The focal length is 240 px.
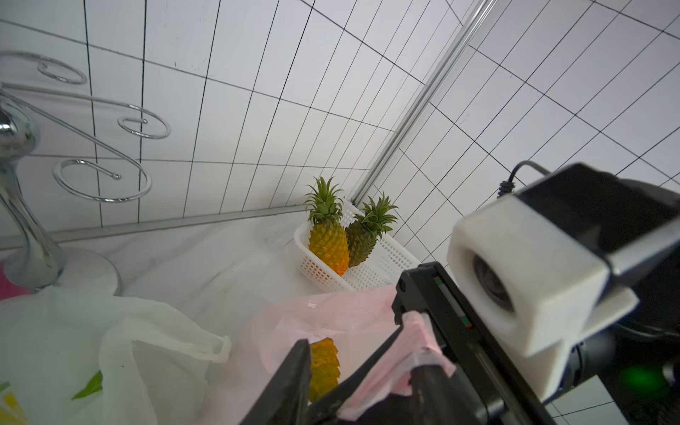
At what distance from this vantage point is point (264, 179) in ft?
2.102

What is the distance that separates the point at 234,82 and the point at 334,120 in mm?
271

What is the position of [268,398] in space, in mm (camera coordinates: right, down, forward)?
(-22, 48, 65)

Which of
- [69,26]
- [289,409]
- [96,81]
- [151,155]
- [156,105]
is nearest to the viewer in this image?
[289,409]

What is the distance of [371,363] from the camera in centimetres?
10.2

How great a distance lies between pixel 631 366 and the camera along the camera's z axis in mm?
143

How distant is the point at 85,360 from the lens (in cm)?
31.6

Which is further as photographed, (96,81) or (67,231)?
(67,231)

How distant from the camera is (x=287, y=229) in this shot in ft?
2.207

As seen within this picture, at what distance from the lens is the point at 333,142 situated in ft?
2.301

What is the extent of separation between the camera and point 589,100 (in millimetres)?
518

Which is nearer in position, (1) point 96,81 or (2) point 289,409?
(2) point 289,409

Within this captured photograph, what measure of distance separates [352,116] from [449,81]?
306mm

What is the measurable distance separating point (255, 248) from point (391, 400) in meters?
0.539

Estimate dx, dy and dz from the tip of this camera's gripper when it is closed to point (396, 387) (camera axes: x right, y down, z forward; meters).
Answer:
(0.019, 0.015, 0.000)

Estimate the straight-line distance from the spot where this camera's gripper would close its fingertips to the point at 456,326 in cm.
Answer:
5.8

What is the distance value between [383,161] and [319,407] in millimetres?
824

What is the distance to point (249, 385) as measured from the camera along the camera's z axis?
39.2cm

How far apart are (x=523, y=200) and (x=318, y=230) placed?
0.497 metres

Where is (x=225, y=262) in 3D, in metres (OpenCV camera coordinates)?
(-0.265, 0.101, 0.511)

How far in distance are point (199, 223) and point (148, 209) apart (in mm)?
96

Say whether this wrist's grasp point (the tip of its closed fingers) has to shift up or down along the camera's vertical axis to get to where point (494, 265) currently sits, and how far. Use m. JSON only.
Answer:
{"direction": "up", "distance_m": 0.037}

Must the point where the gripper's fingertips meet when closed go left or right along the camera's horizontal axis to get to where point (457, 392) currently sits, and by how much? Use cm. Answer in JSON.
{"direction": "right", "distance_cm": 3.0}

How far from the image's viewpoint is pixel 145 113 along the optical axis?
0.385 m

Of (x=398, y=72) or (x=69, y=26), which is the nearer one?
(x=69, y=26)

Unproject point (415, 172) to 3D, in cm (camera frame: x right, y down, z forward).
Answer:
(22.3, -12.5, 79.5)

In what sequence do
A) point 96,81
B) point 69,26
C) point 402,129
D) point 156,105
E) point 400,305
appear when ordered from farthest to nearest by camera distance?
point 402,129, point 156,105, point 96,81, point 69,26, point 400,305
